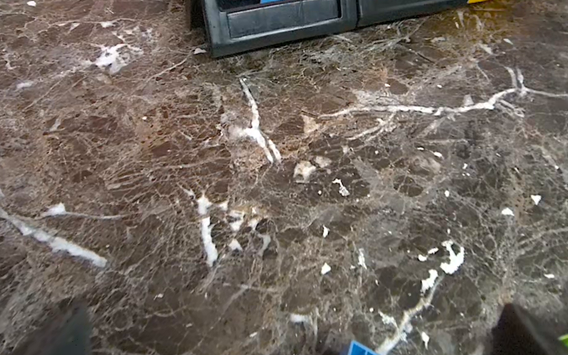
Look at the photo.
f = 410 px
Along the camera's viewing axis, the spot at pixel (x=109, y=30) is 12.0in out.
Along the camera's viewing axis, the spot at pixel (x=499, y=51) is 14.5in out.
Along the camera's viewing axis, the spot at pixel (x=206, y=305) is 8.9in out.
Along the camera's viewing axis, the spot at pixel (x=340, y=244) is 10.0in out.
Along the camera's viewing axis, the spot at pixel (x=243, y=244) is 9.6in out.
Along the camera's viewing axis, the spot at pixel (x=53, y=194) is 9.4in out.
